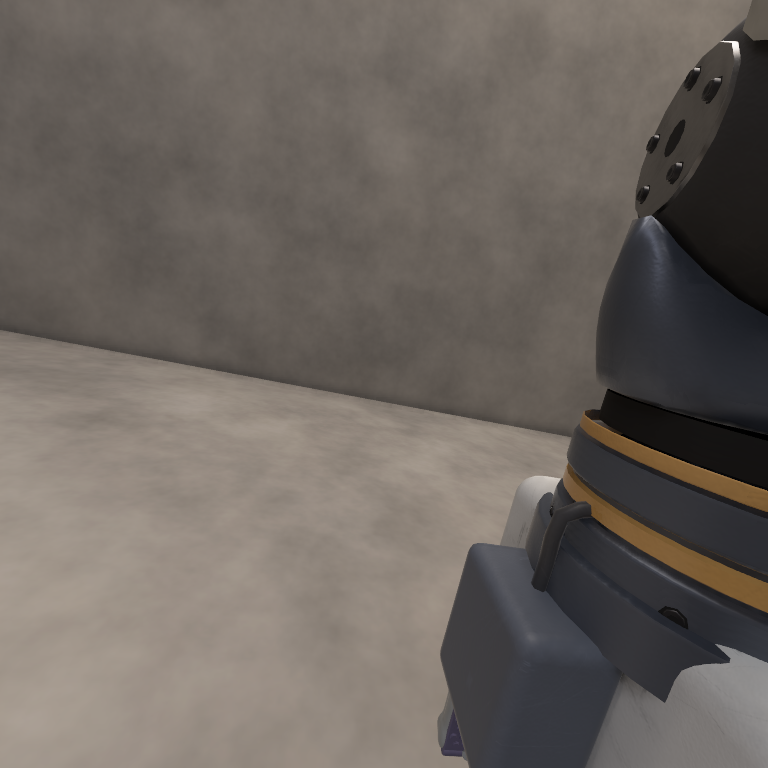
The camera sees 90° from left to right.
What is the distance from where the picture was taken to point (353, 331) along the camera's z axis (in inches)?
46.61

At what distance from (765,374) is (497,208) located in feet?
4.058

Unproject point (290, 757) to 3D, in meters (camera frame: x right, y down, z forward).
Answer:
(-0.060, 0.240, 0.245)

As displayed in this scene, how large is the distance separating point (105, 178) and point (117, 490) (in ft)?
3.224

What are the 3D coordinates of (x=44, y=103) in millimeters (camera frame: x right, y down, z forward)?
(-879, -726, 985)

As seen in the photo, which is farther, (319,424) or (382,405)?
(382,405)

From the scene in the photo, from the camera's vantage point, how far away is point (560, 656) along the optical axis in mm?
67

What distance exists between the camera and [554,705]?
6.9 cm

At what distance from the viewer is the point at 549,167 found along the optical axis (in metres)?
1.137

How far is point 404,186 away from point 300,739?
118.6cm

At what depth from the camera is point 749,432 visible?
10.0 centimetres

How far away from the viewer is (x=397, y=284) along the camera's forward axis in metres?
1.166

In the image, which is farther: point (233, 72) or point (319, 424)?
point (233, 72)

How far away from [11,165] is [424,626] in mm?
1456

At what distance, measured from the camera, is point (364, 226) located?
112.2 cm

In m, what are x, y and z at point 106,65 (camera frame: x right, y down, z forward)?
(-0.715, -0.821, 0.980)

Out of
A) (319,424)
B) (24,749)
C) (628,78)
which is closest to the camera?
(24,749)

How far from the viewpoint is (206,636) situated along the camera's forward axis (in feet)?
1.027

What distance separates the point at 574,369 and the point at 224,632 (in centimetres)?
126.1

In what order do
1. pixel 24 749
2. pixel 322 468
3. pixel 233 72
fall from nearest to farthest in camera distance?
pixel 24 749 → pixel 322 468 → pixel 233 72

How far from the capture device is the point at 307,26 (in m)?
1.004

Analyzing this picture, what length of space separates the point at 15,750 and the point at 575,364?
4.555ft
